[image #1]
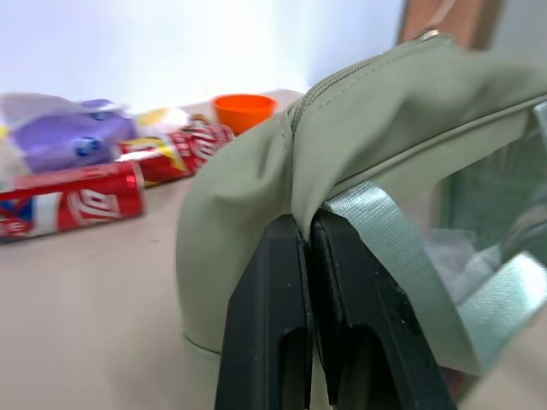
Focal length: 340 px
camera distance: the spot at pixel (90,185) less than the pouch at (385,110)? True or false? false
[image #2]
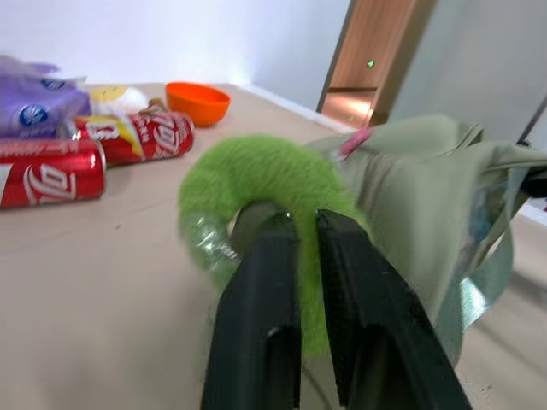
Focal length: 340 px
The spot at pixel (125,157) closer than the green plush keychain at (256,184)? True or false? false
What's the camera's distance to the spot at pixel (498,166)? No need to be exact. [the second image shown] Maybe 22 cm.
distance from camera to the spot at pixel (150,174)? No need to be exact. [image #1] I'd say 38 cm.
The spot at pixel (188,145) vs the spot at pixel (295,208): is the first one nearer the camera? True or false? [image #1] false
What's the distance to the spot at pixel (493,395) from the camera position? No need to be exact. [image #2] About 24 cm from the camera.
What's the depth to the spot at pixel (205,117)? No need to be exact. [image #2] Depth: 54 cm.
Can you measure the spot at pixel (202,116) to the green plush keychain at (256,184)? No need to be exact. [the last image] Around 45 cm.
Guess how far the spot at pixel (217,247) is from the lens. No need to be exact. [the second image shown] 12 cm, roughly.
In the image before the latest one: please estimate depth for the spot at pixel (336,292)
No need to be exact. The camera is 6 cm from the spot at pixel (336,292).
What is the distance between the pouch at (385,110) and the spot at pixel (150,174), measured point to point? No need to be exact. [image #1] I get 32 cm.
